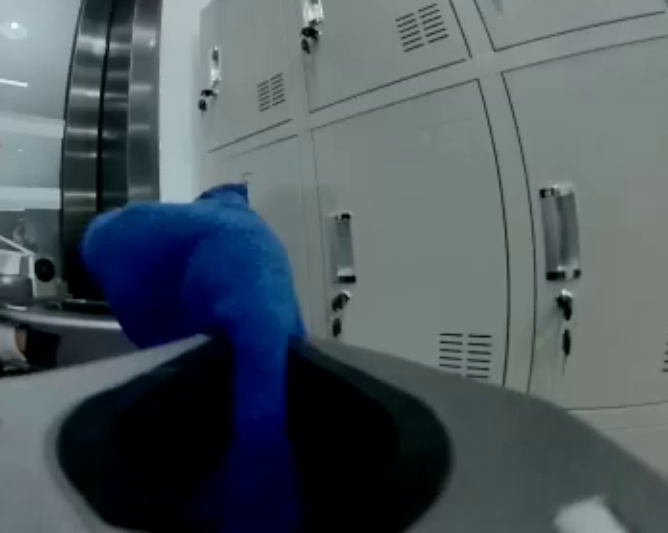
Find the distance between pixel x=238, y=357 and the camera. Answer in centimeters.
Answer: 10.3 cm.
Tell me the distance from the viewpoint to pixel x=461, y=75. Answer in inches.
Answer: 12.8 in.
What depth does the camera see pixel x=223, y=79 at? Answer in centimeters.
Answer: 51.6 cm.
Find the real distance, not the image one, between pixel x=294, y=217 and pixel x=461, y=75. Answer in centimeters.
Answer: 33.2 cm.
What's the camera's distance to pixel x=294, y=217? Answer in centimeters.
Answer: 48.7 cm.
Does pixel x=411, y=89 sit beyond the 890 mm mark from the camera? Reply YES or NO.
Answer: NO.
